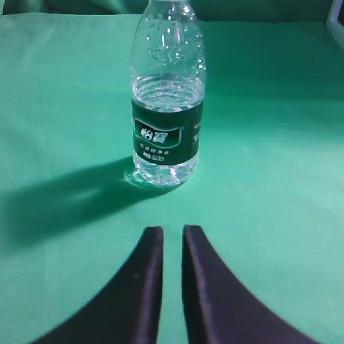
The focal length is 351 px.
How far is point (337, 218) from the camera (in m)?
0.296
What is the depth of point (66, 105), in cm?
42.6
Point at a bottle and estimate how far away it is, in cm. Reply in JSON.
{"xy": [167, 100], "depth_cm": 26.3}
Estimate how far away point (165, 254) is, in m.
0.266
